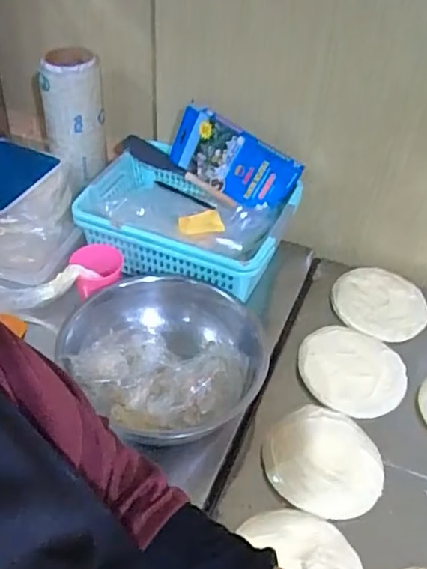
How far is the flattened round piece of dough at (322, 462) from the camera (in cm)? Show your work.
Edge pixels: (262, 462), (383, 462)
Physical span ≈ 15.1 cm
Span in pixels = 383 − 262 = 121 px
Focal length ≈ 550 px
Depth = focal length × physical span ÷ span in pixels = 550 × 15.1 ÷ 121 = 68.6 cm
